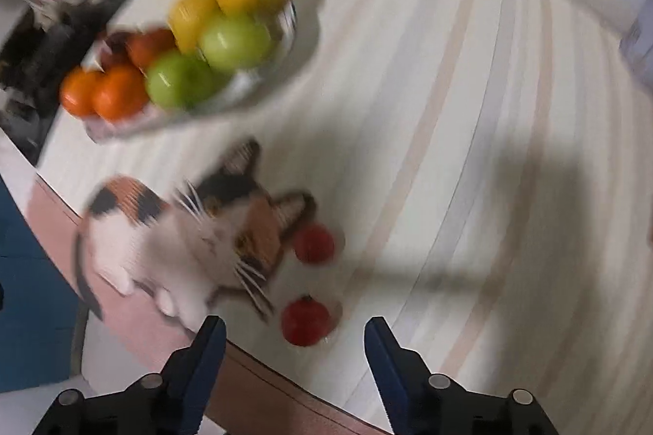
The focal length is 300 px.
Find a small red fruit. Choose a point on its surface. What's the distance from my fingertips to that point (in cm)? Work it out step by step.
Where the fingertips would meet: pixel (296, 329), depth ≈ 12.9 cm
Small red fruit: pixel (305, 320), depth ≈ 18.7 cm
Forward = object depth − fingertip depth = 18.7 − 12.9 = 5.8 cm
Right of the fingertips ≈ 0.6 cm
Down from the fingertips ≈ 1.0 cm
Distance = √(forward² + right² + down²) = √(5.8² + 0.6² + 1.0²) = 5.9 cm
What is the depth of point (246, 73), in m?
0.223
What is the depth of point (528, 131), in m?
0.164
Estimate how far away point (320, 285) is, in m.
0.210
